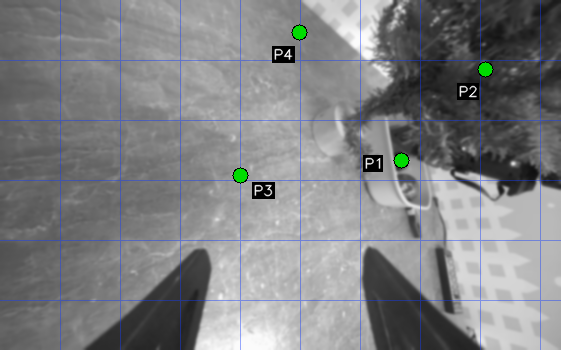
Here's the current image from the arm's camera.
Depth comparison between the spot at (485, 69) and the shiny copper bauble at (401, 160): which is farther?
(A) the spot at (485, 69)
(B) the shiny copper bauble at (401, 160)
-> (B)
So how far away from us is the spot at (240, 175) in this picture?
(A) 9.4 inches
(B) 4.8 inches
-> (A)
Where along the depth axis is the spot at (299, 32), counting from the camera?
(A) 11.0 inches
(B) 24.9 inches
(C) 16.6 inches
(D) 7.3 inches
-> (C)
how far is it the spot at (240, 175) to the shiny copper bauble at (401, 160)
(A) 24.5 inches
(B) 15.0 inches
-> (B)
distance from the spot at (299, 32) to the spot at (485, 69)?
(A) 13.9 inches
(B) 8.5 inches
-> (A)
